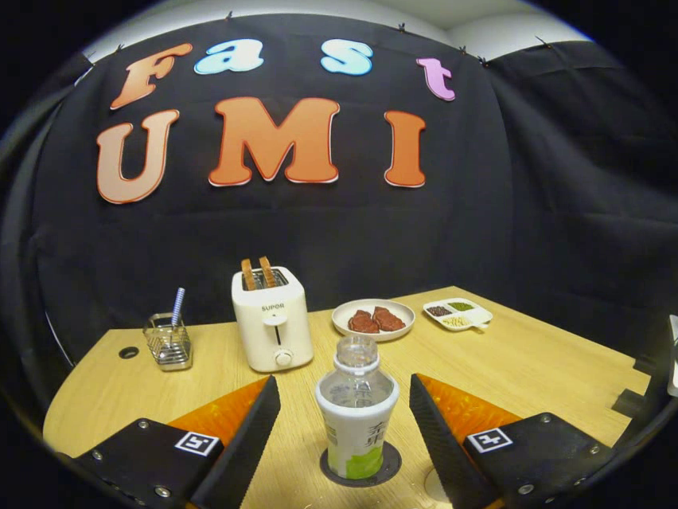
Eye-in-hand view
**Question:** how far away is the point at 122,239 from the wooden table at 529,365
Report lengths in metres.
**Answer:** ~0.970 metres

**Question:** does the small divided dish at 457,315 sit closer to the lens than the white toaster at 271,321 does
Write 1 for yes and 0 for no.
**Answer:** 0

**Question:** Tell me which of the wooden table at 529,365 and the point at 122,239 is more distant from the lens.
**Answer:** the point at 122,239

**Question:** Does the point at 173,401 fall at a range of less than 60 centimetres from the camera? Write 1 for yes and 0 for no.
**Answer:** 1

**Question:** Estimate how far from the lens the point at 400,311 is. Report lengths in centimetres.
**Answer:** ~59.7 centimetres

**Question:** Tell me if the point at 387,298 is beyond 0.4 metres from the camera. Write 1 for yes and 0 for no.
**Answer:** 1

